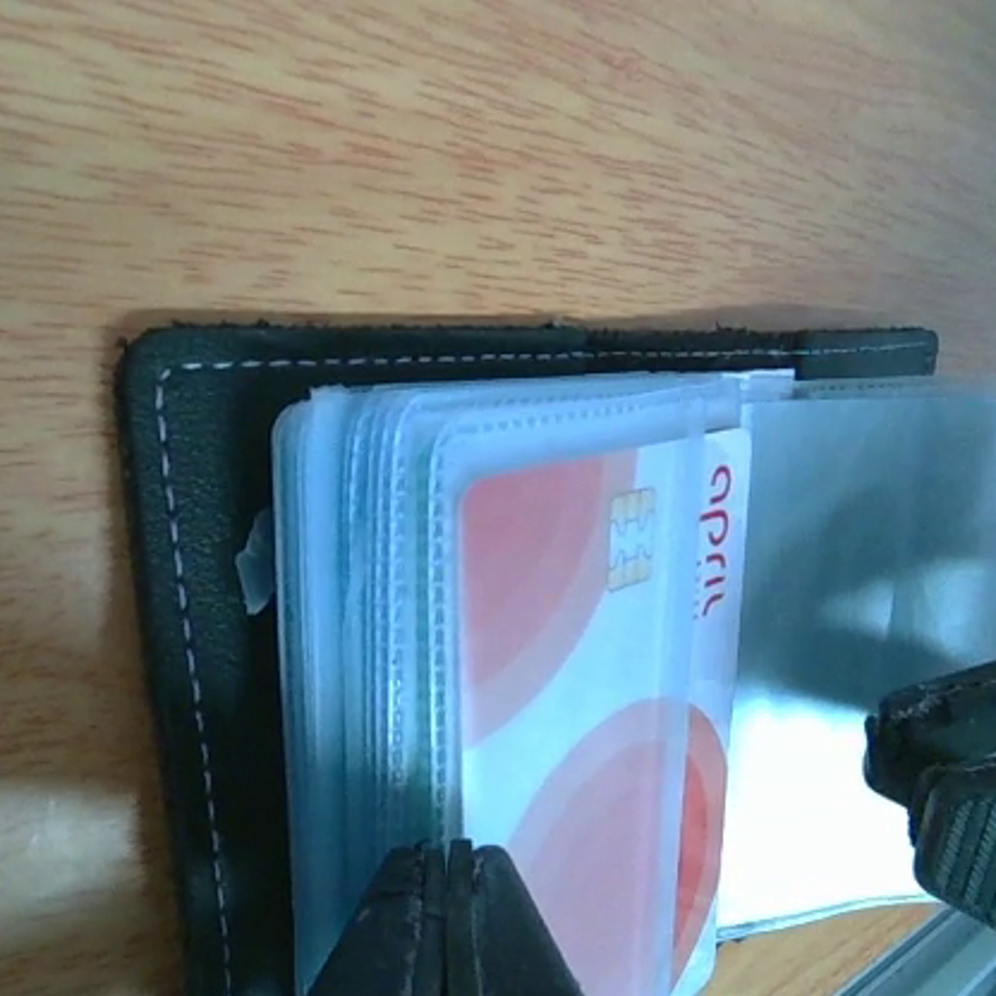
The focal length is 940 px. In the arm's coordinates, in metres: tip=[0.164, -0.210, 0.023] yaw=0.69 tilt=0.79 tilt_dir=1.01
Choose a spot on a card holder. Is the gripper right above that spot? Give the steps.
Card holder: pixel (204, 393)
Where the gripper would land: (348, 839)
Gap right in the image ≈ -0.017 m
Gap up in the image ≈ 0.050 m
Image right, in the arm's axes = (cos(yaw), sin(yaw)) = (cos(0.69), sin(0.69)) = (0.771, 0.637)
Image up, in the arm's axes = (-sin(yaw), cos(yaw)) = (-0.637, 0.771)
Move = gap right × image right + gap up × image up = -0.017 × (0.771, 0.637) + 0.050 × (-0.637, 0.771) = (-0.045, 0.028) m
Target = tip + move = (0.164, -0.210) + (-0.045, 0.028) = (0.119, -0.182) m
Distance to move = √((-0.045)² + 0.028²) = 0.053 m
Lined up (within 0.02 m)? 0.053 ≥ 0.02, so no
